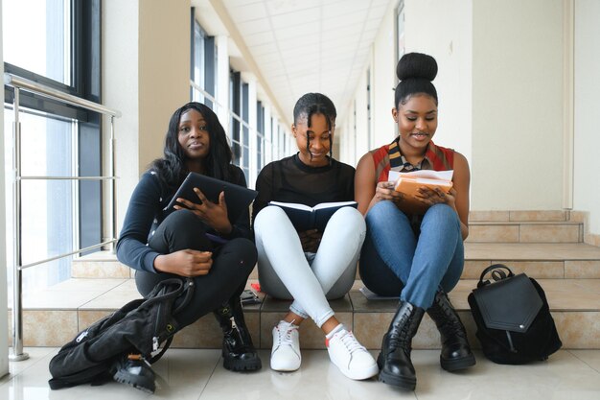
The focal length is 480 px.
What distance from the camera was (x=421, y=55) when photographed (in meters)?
1.86

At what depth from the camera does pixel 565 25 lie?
11.0 feet

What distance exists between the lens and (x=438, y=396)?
4.67 feet

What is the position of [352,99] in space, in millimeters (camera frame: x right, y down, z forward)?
(1461, -2815, 13398)

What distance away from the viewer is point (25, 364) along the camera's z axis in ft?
5.52

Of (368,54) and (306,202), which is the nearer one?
(306,202)

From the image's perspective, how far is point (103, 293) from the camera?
7.01ft

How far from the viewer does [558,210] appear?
11.2 ft

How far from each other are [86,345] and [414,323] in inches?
40.2

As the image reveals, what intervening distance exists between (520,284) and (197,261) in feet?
3.68

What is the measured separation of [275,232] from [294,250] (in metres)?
0.09

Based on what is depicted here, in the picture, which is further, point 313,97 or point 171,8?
point 171,8

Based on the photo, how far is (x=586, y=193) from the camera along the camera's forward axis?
10.4 feet

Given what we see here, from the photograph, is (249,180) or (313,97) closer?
(313,97)

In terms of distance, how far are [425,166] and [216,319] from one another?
3.36 ft

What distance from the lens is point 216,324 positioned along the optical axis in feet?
6.13

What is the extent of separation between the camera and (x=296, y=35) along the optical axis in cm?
675

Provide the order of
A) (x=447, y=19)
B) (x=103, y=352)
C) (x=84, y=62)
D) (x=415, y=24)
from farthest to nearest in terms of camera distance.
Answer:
(x=415, y=24), (x=447, y=19), (x=84, y=62), (x=103, y=352)

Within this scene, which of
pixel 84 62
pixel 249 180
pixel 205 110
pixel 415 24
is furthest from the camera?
pixel 249 180

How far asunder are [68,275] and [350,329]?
1.60 metres

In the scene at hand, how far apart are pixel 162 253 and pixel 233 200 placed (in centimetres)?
29

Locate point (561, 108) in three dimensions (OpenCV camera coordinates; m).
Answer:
(1.85, -0.64, 3.39)

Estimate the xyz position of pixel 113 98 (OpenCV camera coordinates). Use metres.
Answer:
(-1.04, -0.57, 2.68)
